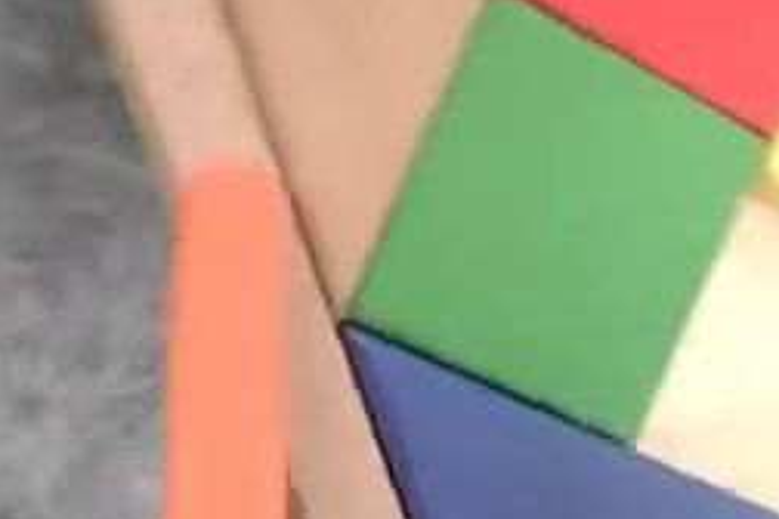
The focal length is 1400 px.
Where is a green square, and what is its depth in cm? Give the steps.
Pixel: (576, 186)
Edge pixels: (486, 382), (632, 62)
Size in pixels = sqrt((632 - 486)^2 + (382 - 62)^2) = 352 px
Real size: about 3.7 cm
Depth = focal length * real size / size in pixels = 1400 * 3.7 / 352 = 14.7 cm
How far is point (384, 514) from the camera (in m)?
0.148
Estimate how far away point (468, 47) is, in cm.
14.3
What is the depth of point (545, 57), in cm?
14.6
